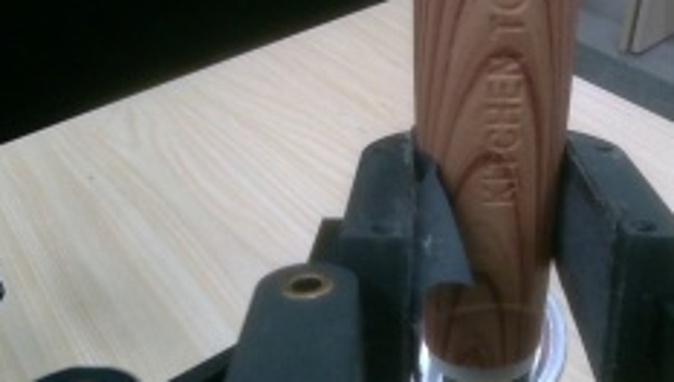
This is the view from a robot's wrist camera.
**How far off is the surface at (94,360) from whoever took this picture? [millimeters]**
396

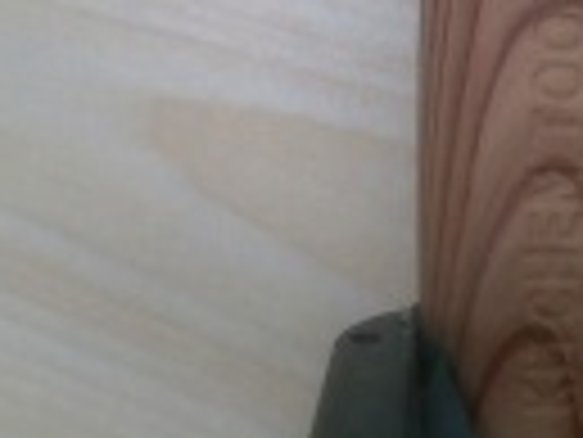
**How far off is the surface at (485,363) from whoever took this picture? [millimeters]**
90

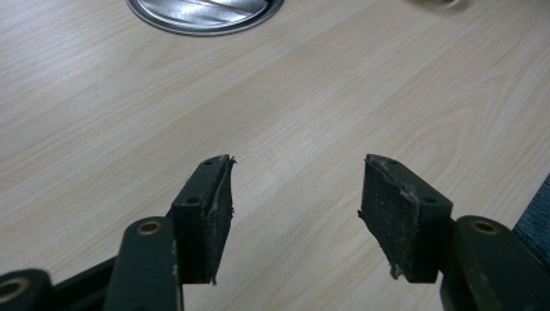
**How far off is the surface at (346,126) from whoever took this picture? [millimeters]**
198

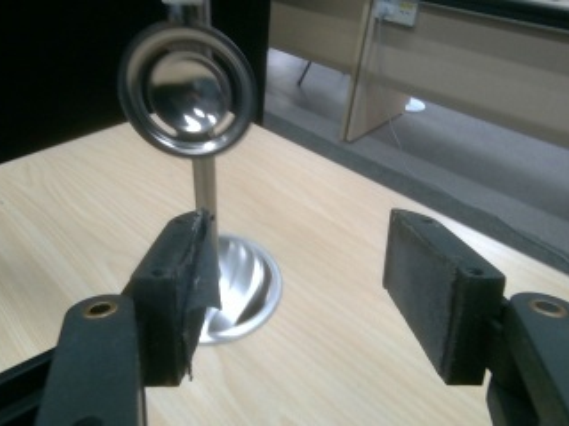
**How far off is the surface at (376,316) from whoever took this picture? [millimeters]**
387

